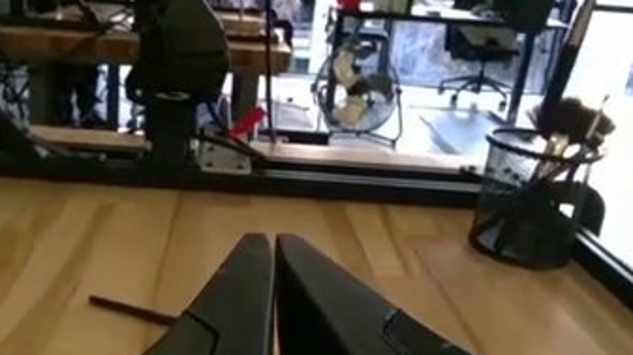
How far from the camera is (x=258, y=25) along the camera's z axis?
68.80 inches

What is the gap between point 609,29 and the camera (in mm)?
4347

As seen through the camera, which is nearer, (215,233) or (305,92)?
(215,233)

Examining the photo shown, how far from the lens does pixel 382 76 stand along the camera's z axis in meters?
3.912

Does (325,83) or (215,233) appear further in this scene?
(325,83)

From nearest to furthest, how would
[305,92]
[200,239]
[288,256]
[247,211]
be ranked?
[288,256] → [200,239] → [247,211] → [305,92]

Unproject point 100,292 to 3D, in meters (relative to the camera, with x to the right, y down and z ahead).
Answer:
(-0.149, 0.079, 0.408)

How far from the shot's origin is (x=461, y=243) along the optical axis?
56.5 cm

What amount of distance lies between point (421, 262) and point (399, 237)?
4.5 cm

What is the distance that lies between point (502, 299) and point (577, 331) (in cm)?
5.2

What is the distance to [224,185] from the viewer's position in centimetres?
61.1

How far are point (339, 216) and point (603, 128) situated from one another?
9.12 inches

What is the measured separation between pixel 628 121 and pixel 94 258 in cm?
432.7

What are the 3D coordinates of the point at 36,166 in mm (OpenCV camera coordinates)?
(-279, -11, 578)

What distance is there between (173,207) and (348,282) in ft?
1.630

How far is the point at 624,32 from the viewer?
433.9 centimetres

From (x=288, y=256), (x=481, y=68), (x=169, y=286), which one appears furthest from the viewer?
(x=481, y=68)

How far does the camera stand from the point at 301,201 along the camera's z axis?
0.612 meters

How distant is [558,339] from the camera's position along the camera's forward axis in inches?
17.21

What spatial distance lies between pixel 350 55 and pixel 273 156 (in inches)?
132.80

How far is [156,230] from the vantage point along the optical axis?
509mm

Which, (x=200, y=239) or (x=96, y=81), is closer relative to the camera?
(x=200, y=239)

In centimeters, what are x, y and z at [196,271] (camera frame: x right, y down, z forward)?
(-9.1, 7.0, 45.2)
